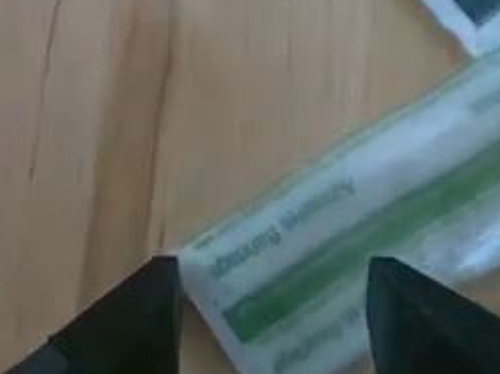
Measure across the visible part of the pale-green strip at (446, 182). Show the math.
Real size: about 3.2 cm
Edge pixels: (404, 110), (496, 267)
Apparent size = sqrt((496 - 404)^2 + (267 - 110)^2) = 182 px
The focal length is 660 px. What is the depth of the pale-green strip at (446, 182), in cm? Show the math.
Distance = focal length * real size / apparent size = 660 * 3.2 / 182 = 11.6 cm
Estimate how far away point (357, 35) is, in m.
0.112
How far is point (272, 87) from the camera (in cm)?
11.0
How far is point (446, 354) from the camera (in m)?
0.076
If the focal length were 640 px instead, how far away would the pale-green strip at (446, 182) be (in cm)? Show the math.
Distance = focal length * real size / apparent size = 640 * 3.2 / 182 = 11.3 cm
